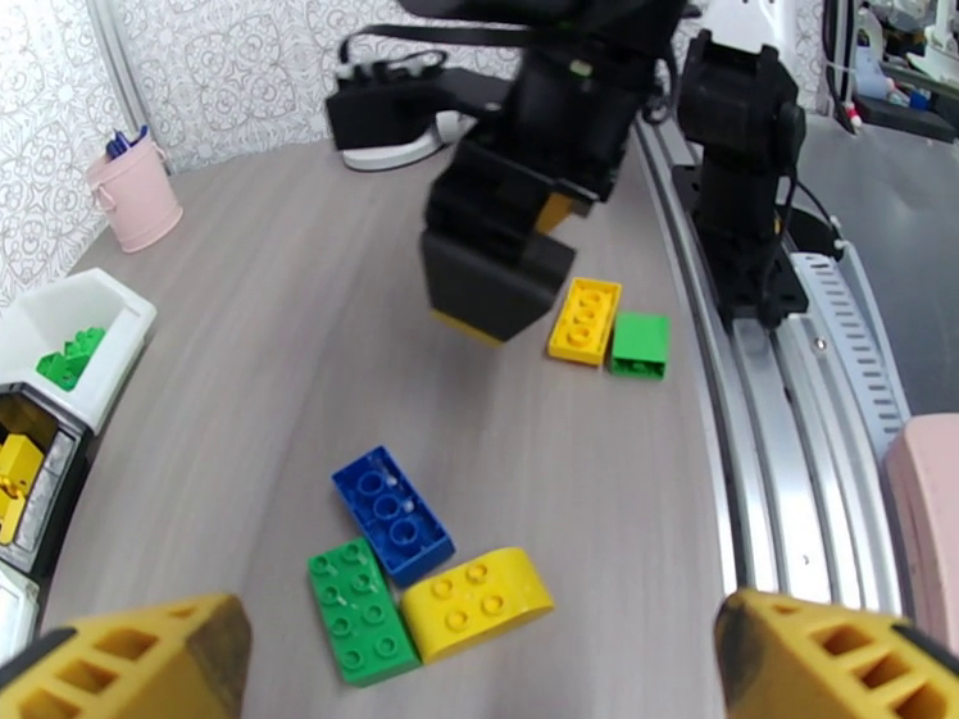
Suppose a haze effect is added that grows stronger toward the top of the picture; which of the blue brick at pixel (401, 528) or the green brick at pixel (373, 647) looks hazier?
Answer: The blue brick
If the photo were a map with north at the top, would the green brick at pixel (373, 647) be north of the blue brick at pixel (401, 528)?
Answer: No
